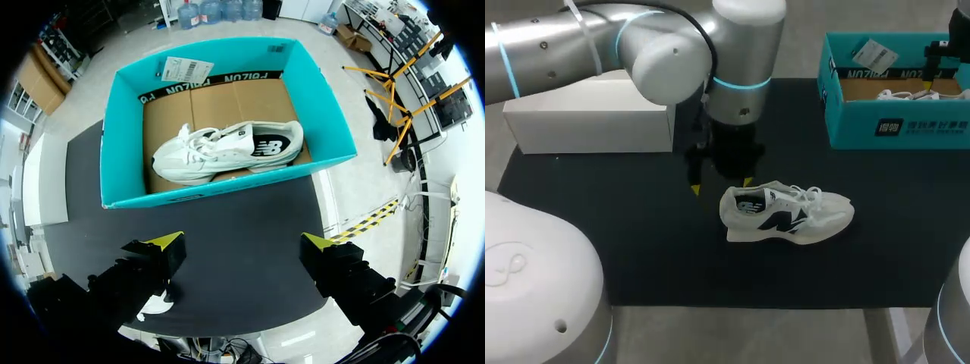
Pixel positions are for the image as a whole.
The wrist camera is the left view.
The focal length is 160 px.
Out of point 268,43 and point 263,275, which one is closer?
point 268,43

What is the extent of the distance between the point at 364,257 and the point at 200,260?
1603mm

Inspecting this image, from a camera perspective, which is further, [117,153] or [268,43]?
[268,43]

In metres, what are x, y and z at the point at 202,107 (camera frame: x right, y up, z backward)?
(-0.100, 0.174, -0.358)

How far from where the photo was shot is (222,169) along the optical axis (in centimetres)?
26.3

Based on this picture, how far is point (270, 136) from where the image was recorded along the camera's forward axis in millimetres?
308

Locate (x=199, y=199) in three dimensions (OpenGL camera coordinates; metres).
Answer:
(-0.094, -0.043, -0.333)

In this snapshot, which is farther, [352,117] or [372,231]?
[352,117]

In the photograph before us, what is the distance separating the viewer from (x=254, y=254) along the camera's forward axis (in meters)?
0.324

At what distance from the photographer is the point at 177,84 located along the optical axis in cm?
32.6

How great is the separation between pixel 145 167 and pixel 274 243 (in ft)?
1.127

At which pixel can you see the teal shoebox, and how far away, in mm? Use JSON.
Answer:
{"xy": [121, 137], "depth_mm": 241}

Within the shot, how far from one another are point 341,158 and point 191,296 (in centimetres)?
42.4

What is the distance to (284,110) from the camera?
0.368m

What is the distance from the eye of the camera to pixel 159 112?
34.7cm

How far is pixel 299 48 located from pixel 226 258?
0.490 meters

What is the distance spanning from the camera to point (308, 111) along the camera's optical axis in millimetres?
314

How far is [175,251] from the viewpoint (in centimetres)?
8.9
